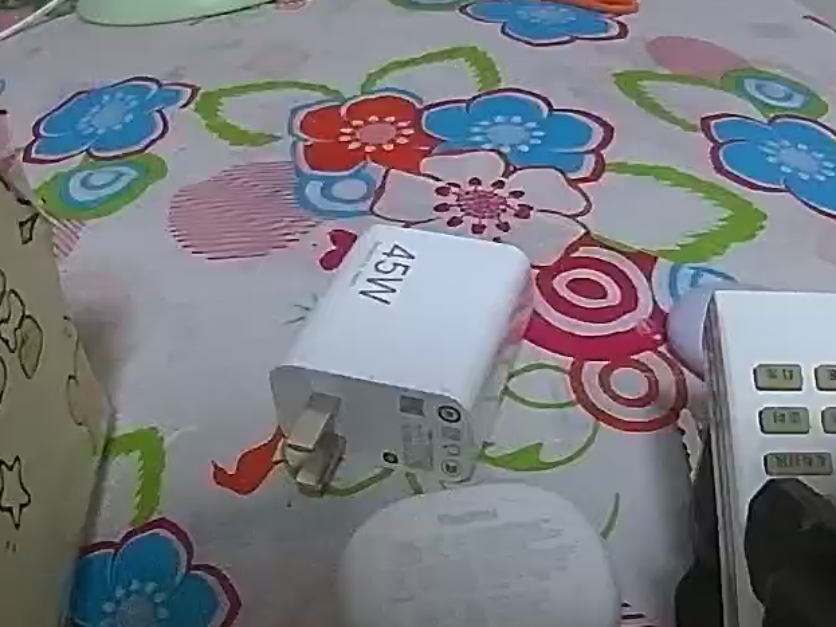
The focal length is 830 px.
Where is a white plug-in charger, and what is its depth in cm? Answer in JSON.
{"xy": [393, 375], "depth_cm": 17.0}
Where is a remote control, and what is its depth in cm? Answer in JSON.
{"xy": [819, 387], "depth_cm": 14.2}
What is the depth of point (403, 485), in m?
0.185
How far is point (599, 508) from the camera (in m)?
0.181
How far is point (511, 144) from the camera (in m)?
0.289
